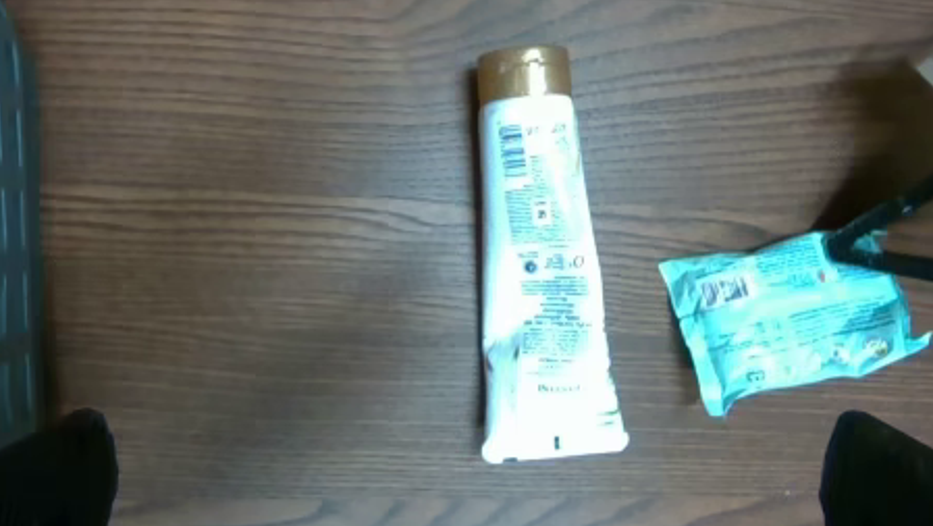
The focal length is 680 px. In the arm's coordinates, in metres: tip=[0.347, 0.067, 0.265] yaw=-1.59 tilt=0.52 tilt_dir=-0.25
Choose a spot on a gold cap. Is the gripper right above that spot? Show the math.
Gold cap: at (522, 71)
Going straight down, the gripper lands at: (389, 296)
Error right in the picture ≈ 0.062 m
Error up in the picture ≈ 0.113 m
Picture right, in the arm's axes = (cos(yaw), sin(yaw)) = (cos(-1.59), sin(-1.59)) = (-0.019, -1.000)
Picture up, in the arm's axes = (-sin(yaw), cos(yaw)) = (1.000, -0.019)
Move = error right · picture right + error up · picture up = 0.062 · (-0.019, -1.000) + 0.113 · (1.000, -0.019) = (0.112, -0.064) m
New position = tip + move = (0.347, 0.067) + (0.112, -0.064) = (0.459, 0.003) m
Distance to move = √(0.112² + (-0.064)²) = 0.129 m
Lined up (within 0.02 m)? 0.129 ≥ 0.02, so no
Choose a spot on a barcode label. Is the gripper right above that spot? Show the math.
Barcode label: at (512, 136)
Going straight down, the gripper lands at: (389, 296)
Error right in the picture ≈ 0.057 m
Error up in the picture ≈ 0.082 m
Picture right, in the arm's axes = (cos(yaw), sin(yaw)) = (cos(-1.59), sin(-1.59)) = (-0.019, -1.000)
Picture up, in the arm's axes = (-sin(yaw), cos(yaw)) = (1.000, -0.019)
Move = error right · picture right + error up · picture up = 0.057 · (-0.019, -1.000) + 0.082 · (1.000, -0.019) = (0.081, -0.059) m
New position = tip + move = (0.347, 0.067) + (0.081, -0.059) = (0.428, 0.008) m
Distance to move = √(0.081² + (-0.059)²) = 0.100 m
Lined up (within 0.02 m)? 0.100 ≥ 0.02, so no
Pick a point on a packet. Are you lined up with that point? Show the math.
Packet: at (794, 321)
Going straight down, the gripper lands at: (389, 296)
Error right in the picture ≈ 0.221 m
Error up in the picture ≈ -0.011 m
Picture right, in the arm's axes = (cos(yaw), sin(yaw)) = (cos(-1.59), sin(-1.59)) = (-0.019, -1.000)
Picture up, in the arm's axes = (-sin(yaw), cos(yaw)) = (1.000, -0.019)
Move = error right · picture right + error up · picture up = 0.221 · (-0.019, -1.000) + (-0.011) · (1.000, -0.019) = (-0.015, -0.221) m
New position = tip + move = (0.347, 0.067) + (-0.015, -0.221) = (0.332, -0.154) m
Distance to move = √((-0.015)² + (-0.221)²) = 0.222 m
Lined up (within 0.02 m)? 0.222 ≥ 0.02, so no
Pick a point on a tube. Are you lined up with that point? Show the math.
Tube: at (553, 414)
Going straight down, the gripper lands at: (389, 296)
Error right in the picture ≈ 0.083 m
Error up in the picture ≈ -0.056 m
Picture right, in the arm's axes = (cos(yaw), sin(yaw)) = (cos(-1.59), sin(-1.59)) = (-0.019, -1.000)
Picture up, in the arm's axes = (-sin(yaw), cos(yaw)) = (1.000, -0.019)
Move = error right · picture right + error up · picture up = 0.083 · (-0.019, -1.000) + (-0.056) · (1.000, -0.019) = (-0.058, -0.082) m
New position = tip + move = (0.347, 0.067) + (-0.058, -0.082) = (0.289, -0.015) m
Distance to move = √((-0.058)² + (-0.082)²) = 0.100 m
Lined up (within 0.02 m)? 0.100 ≥ 0.02, so no
